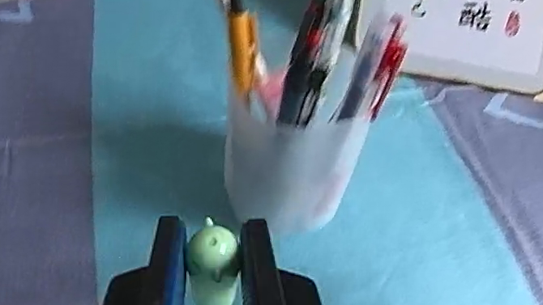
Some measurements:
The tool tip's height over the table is 132 mm.
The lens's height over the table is 247 mm.
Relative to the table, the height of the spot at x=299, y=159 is 72 mm.
